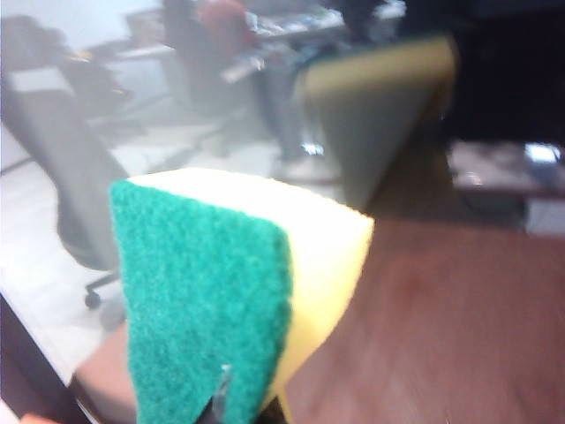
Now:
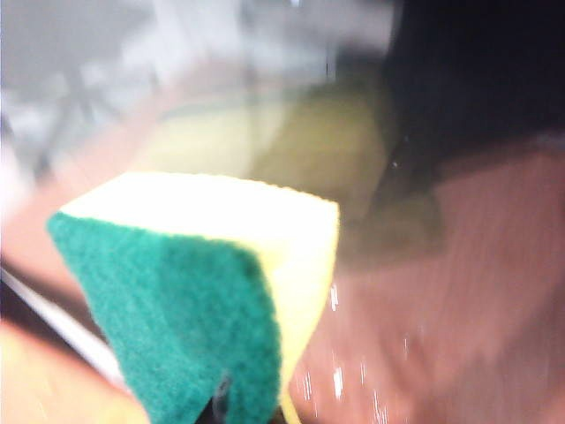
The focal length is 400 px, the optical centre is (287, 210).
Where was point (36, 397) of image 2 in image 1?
out of view
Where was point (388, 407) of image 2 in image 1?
out of view
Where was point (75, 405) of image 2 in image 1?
out of view
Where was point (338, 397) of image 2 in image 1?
out of view
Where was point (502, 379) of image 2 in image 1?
out of view
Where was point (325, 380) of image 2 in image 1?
out of view
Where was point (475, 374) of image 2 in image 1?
out of view
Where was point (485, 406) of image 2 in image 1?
out of view
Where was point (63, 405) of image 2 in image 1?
out of view
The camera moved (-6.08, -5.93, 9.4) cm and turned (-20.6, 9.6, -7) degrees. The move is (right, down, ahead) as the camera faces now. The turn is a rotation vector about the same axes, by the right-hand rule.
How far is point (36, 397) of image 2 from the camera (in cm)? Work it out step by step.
Match in image 1: out of view, so can't triangulate
Estimated depth ≈ 34.8 cm
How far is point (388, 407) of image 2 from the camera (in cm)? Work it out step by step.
Match in image 1: out of view, so can't triangulate
Estimated depth ≈ 35.1 cm
